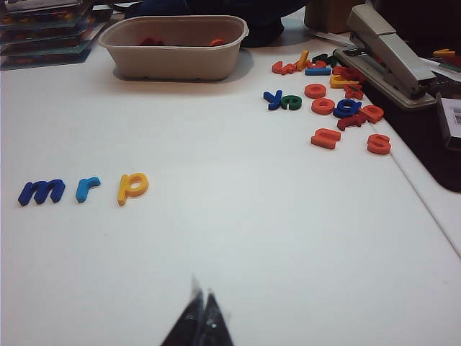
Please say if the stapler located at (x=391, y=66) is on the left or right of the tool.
right

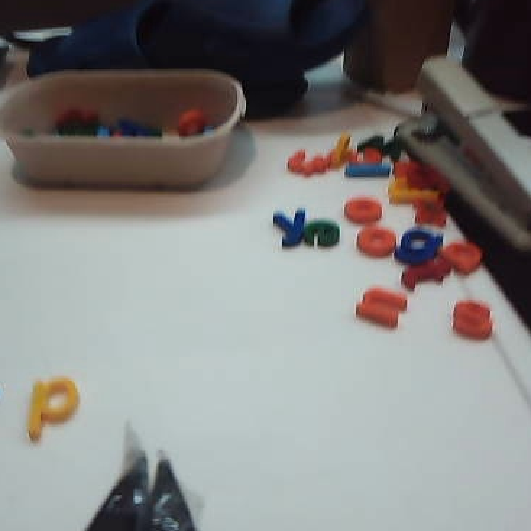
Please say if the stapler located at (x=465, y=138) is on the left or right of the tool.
right

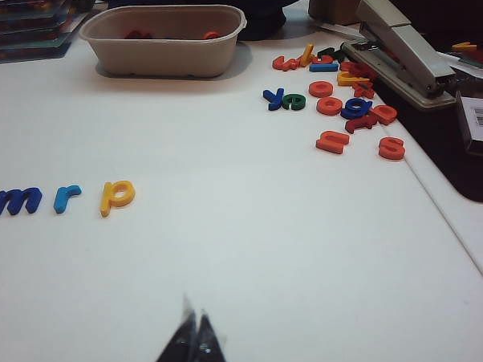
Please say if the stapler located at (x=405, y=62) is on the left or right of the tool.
right

